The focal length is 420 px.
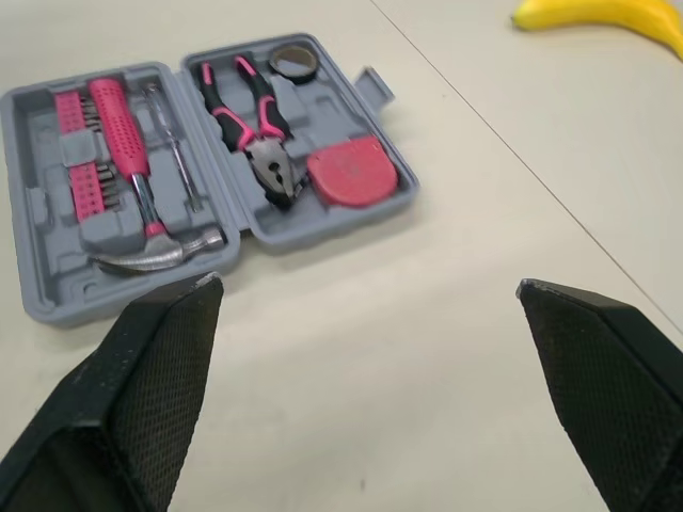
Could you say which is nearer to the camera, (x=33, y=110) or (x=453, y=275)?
(x=453, y=275)

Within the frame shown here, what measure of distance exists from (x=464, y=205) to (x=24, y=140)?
0.318m

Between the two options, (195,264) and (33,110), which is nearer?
(195,264)

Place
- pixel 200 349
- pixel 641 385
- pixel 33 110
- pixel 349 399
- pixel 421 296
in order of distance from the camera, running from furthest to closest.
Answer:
pixel 33 110, pixel 421 296, pixel 349 399, pixel 200 349, pixel 641 385

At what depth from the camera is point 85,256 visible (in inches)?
9.95

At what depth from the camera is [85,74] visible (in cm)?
31.9

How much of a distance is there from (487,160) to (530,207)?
0.052 m

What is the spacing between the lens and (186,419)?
7.6 centimetres

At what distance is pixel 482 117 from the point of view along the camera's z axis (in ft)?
1.180

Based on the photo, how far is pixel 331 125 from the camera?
0.320 meters

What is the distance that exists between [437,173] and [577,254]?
0.116 metres

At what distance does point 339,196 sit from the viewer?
0.276 m

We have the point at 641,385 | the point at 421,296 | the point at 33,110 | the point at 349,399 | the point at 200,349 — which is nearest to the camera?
the point at 641,385

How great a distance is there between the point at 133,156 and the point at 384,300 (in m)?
0.196

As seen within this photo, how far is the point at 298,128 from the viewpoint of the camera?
1.043 ft

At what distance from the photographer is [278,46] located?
13.98 inches

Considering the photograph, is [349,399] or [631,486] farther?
[349,399]

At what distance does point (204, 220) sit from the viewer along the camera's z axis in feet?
0.879

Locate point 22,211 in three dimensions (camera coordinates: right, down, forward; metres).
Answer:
(-0.198, -0.030, 0.255)

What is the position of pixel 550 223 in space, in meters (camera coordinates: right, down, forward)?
(0.153, -0.027, 0.307)

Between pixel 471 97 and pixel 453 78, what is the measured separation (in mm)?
29

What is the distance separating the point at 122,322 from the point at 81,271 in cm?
21.6

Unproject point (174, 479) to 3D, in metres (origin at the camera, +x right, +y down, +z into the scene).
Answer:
(-0.029, 0.038, 0.071)
